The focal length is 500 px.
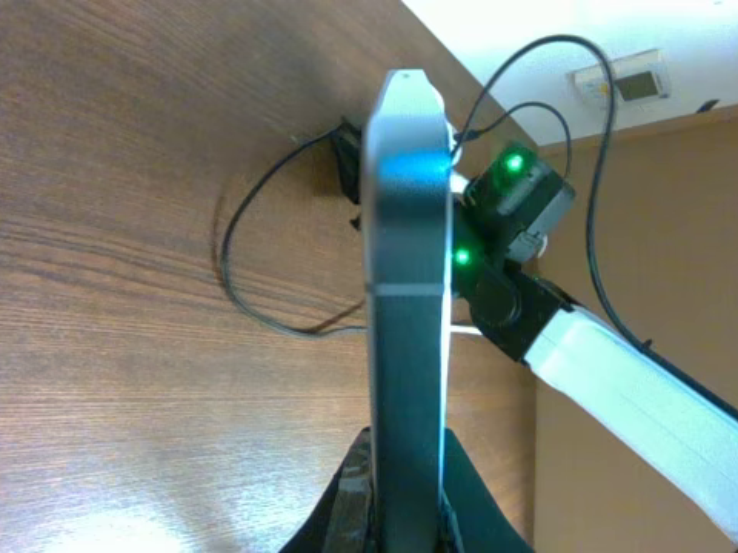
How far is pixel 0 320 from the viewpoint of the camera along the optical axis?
11.57 inches

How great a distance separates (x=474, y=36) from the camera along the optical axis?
2.250 ft

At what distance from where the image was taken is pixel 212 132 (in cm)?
40.7

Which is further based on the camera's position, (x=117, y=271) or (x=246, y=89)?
(x=246, y=89)

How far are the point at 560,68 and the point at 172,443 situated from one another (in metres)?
0.71

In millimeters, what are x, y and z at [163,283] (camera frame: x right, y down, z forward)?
(-145, 5, 369)

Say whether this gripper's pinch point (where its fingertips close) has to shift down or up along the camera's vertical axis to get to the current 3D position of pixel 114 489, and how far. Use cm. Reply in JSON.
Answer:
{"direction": "down", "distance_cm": 10.4}

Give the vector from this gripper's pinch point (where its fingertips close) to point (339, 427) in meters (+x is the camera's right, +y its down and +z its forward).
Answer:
(-0.036, 0.117, 0.407)

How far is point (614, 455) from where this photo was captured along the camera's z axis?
2.674 ft

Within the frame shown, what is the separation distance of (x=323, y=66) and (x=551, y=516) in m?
0.82

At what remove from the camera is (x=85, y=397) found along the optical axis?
12.81 inches

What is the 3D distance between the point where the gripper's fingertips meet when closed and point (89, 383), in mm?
297

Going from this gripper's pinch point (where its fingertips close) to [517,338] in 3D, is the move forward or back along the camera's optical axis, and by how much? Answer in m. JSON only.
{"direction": "forward", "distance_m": 0.269}

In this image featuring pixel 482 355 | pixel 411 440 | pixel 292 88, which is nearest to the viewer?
pixel 411 440

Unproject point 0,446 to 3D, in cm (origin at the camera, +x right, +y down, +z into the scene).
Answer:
(-20.2, 9.4, 29.1)

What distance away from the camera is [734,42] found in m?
0.64

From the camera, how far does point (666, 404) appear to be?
306 millimetres

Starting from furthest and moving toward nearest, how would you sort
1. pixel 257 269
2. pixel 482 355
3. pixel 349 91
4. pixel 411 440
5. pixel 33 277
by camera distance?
pixel 482 355, pixel 349 91, pixel 257 269, pixel 33 277, pixel 411 440

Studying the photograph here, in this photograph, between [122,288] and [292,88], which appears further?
[292,88]

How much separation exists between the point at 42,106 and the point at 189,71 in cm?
11.2

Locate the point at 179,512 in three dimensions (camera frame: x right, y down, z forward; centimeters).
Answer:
(-13.5, 16.9, 36.8)

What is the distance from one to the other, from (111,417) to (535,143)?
0.91 m

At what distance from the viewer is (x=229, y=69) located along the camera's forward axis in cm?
42.3

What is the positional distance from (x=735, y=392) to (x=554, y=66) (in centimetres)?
56.4

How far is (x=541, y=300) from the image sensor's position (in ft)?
1.17

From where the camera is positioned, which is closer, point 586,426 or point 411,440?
point 411,440

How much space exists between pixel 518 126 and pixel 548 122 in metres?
0.05
